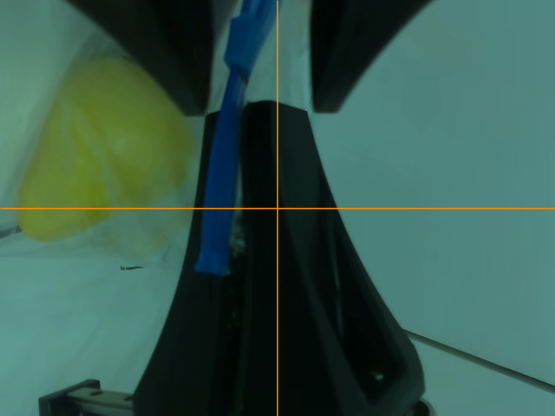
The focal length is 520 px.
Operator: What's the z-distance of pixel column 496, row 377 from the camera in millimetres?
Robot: approx. 511 mm
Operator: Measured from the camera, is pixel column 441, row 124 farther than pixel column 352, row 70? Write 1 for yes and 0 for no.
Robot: 1
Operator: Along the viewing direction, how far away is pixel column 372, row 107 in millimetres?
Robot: approx. 456 mm
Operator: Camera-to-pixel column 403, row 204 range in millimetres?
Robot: approx. 478 mm
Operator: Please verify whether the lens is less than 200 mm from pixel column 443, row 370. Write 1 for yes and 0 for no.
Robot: 0
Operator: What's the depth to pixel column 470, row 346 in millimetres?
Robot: approx. 515 mm
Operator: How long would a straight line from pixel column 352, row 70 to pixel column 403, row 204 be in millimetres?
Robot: approx. 395 mm
